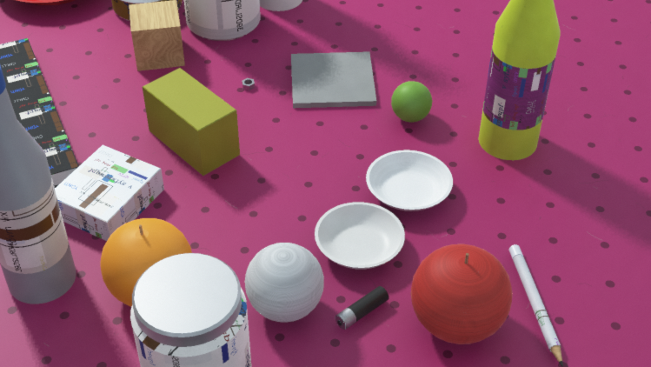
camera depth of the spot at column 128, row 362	781 millimetres
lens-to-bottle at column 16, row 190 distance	734 millimetres
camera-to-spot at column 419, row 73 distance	1068 millimetres
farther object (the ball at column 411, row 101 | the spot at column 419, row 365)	The ball at column 411, row 101
